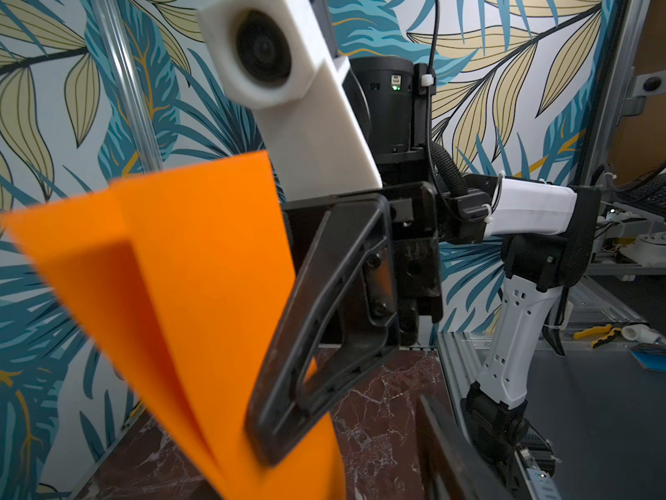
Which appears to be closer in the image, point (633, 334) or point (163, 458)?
point (163, 458)

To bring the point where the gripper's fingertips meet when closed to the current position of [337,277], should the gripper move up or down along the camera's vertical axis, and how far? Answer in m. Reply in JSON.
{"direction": "up", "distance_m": 0.042}

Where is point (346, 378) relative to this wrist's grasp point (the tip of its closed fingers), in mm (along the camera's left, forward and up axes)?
(0, 3, 8)

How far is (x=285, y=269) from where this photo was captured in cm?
8.3

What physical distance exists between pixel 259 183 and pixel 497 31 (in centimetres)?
69.1

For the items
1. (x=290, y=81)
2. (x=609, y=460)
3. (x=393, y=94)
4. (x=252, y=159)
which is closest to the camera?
(x=252, y=159)

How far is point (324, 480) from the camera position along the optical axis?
9.9 centimetres

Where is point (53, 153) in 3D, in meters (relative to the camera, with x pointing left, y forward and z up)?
(0.517, 0.541, 0.167)

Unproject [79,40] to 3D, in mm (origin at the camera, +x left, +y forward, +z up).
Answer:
(506, 581, 393)

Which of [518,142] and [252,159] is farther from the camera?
[518,142]

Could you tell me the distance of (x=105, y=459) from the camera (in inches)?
22.97

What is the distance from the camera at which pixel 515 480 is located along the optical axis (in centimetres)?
46.6

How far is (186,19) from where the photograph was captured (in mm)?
607

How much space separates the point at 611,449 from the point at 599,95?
64.4 centimetres

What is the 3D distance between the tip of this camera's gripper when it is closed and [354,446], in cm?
56.0

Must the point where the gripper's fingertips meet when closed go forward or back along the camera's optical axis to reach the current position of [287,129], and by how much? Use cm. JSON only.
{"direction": "forward", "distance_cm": 2.4}

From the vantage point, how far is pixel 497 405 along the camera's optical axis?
44.0 centimetres

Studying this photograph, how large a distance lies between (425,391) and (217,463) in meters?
0.697

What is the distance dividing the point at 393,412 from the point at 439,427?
0.619m

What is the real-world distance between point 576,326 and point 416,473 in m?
0.648

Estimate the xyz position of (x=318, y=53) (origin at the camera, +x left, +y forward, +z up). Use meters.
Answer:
(0.005, 0.095, 0.062)

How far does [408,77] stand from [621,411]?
0.786 meters

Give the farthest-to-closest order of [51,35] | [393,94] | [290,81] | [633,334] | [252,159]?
1. [633,334]
2. [51,35]
3. [393,94]
4. [290,81]
5. [252,159]

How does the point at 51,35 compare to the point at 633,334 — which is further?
the point at 633,334

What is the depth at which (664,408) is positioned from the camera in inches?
21.45

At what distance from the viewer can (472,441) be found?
52.7cm

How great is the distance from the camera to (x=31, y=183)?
50.9 centimetres
